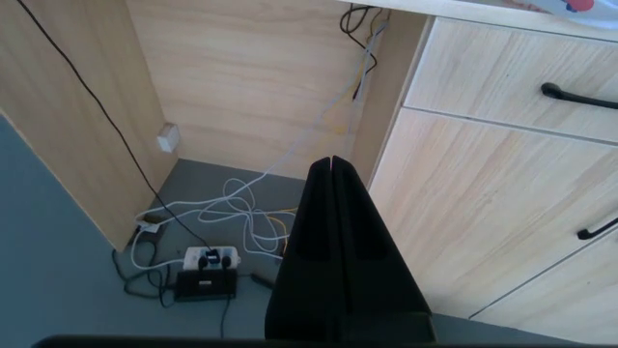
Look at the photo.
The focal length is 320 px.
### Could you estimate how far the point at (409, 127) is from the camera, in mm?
about 481mm

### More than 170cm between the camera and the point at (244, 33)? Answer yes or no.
no

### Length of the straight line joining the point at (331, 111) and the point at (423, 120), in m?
about 0.621m

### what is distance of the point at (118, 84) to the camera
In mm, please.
about 914mm

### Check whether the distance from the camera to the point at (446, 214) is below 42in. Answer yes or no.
yes

